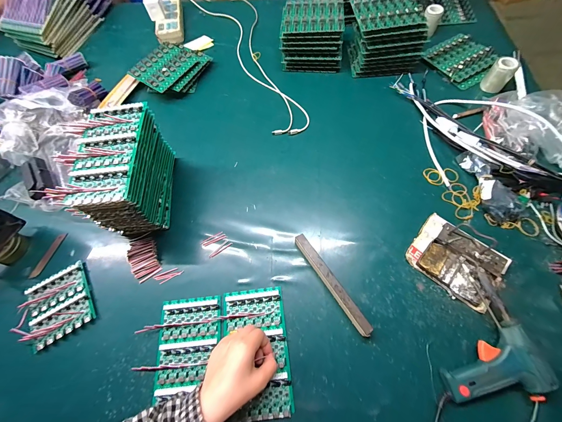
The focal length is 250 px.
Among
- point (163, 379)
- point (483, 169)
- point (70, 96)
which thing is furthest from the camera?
point (70, 96)

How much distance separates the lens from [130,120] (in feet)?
1.373

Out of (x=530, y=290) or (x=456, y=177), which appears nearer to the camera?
(x=530, y=290)

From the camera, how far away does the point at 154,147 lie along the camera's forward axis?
461 mm

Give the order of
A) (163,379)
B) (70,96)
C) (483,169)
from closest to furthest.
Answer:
1. (163,379)
2. (483,169)
3. (70,96)

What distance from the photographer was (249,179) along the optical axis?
1.830 feet

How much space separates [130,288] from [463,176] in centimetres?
71.6

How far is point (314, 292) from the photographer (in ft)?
1.466

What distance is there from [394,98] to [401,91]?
0.021 m

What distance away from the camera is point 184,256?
48.7cm

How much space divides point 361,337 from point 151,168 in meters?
0.474

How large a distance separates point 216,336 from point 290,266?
176 millimetres

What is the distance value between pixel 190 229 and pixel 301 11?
1.971 feet

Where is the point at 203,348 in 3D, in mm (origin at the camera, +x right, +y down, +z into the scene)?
(-130, 230, 412)

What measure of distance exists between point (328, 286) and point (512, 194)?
392mm

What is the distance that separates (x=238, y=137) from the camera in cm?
60.7

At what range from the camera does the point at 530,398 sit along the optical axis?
1.142ft

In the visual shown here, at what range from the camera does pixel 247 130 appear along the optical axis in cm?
61.3

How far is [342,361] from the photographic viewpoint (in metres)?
0.398

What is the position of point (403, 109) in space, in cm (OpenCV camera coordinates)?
(30.2, -25.0, 60.7)

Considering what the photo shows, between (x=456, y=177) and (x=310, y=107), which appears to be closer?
(x=456, y=177)

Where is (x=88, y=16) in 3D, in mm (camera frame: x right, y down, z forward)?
(-595, -601, 758)

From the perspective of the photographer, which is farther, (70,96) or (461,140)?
(70,96)
